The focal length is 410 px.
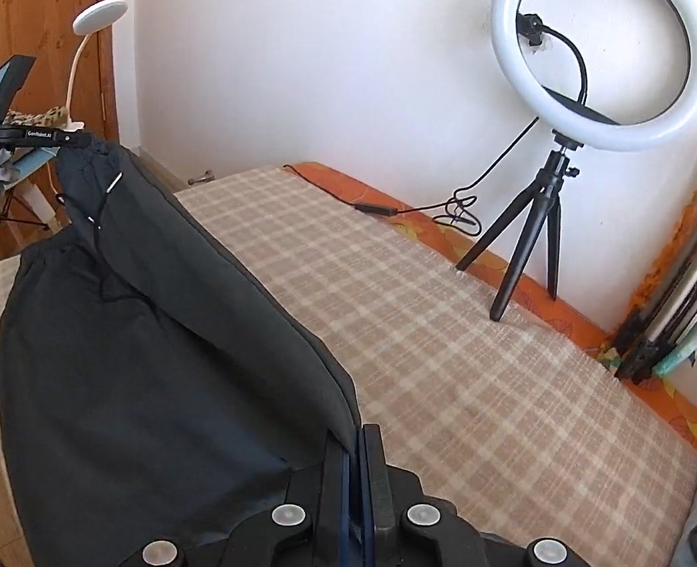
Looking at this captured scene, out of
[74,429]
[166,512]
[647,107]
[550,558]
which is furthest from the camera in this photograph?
[647,107]

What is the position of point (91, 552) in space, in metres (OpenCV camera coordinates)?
(-0.180, 0.180, 0.197)

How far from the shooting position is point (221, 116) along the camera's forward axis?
3.352ft

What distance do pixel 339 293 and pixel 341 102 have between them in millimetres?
419

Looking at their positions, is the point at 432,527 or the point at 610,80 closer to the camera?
the point at 432,527

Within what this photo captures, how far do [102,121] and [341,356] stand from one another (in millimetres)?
1649

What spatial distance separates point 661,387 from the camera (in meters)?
0.413

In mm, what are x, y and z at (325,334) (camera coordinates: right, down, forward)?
(-23, 51, 408)

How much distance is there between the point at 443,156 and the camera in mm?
595

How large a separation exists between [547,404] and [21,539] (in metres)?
0.491

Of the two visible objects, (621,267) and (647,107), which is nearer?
(647,107)

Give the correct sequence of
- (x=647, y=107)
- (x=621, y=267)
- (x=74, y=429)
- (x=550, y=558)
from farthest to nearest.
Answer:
(x=621, y=267), (x=647, y=107), (x=74, y=429), (x=550, y=558)

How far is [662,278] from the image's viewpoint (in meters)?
0.380

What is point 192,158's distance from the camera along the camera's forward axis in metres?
1.253

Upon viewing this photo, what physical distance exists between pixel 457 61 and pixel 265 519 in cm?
59.3

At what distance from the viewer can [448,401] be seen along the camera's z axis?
35.9cm

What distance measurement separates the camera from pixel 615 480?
0.302 meters

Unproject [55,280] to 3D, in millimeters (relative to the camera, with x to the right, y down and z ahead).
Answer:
(-350, -13, 403)

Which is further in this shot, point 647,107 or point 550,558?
point 647,107

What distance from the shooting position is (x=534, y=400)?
371 mm

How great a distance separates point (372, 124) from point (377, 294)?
349 millimetres

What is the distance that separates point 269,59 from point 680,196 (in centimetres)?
79.9

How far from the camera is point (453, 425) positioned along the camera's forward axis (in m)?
0.340
